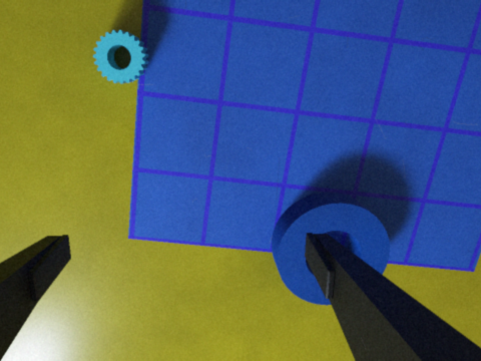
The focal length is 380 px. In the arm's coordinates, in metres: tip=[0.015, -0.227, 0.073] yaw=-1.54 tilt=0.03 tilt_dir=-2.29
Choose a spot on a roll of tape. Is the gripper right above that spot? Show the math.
Roll of tape: at (322, 220)
Spot straight below the gripper: (192, 184)
Gap right in the image ~ 0.072 m
Gap up in the image ~ -0.015 m
Image right, in the arm's axes = (cos(yaw), sin(yaw)) = (cos(-1.54), sin(-1.54)) = (0.031, -1.000)
Image up, in the arm's axes = (-sin(yaw), cos(yaw)) = (1.000, 0.031)
Move = gap right * image right + gap up * image up = 0.072 * (0.031, -1.000) + (-0.015) * (1.000, 0.031) = (-0.013, -0.072) m
Goal = tip + move = (0.015, -0.227) + (-0.013, -0.072) = (0.002, -0.299) m
Distance to move = sqrt((-0.013)**2 + (-0.072)**2) = 0.073 m
Lined up (within 0.02 m)? 0.073 >= 0.02, so no
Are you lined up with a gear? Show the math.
Gear: at (108, 56)
Spot straight below the gripper: (192, 184)
Gap right in the image ~ -0.039 m
Gap up in the image ~ 0.071 m
Image right, in the arm's axes = (cos(yaw), sin(yaw)) = (cos(-1.54), sin(-1.54)) = (0.031, -1.000)
Image up, in the arm's axes = (-sin(yaw), cos(yaw)) = (1.000, 0.031)
Move = gap right * image right + gap up * image up = -0.039 * (0.031, -1.000) + 0.071 * (1.000, 0.031) = (0.070, 0.041) m
Goal = tip + move = (0.015, -0.227) + (0.070, 0.041) = (0.085, -0.186) m
Distance to move = sqrt(0.070**2 + 0.041**2) = 0.081 m
Lined up (within 0.02 m)? 0.081 >= 0.02, so no
